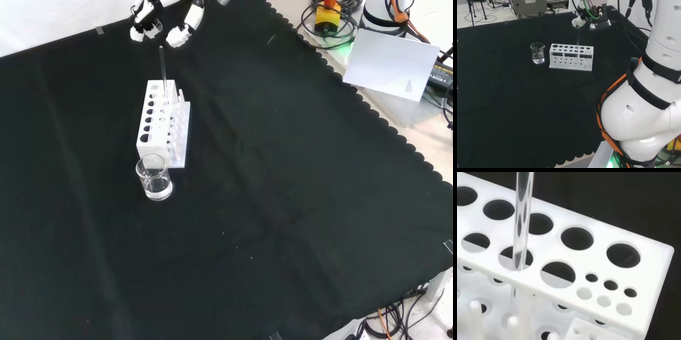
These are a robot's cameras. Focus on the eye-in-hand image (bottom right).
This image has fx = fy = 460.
measured distance the spot at pixel <605, 180> to the rod at pixel <525, 179> - 27 cm
camera proximity the spot at pixel <609, 329> vs the rod at pixel <525, 179> - The rod at pixel <525, 179>
farther one between the spot at pixel <666, 216> and the spot at pixel <605, 338> - The spot at pixel <666, 216>
proximity winner the spot at pixel <605, 180> vs the spot at pixel <618, 323> - The spot at pixel <618, 323>
the spot at pixel <641, 259> depth value - 29 cm
Distance (the spot at pixel <641, 259>, the spot at pixel <666, 216>) - 16 cm
the spot at pixel <496, 275> observed depth - 28 cm
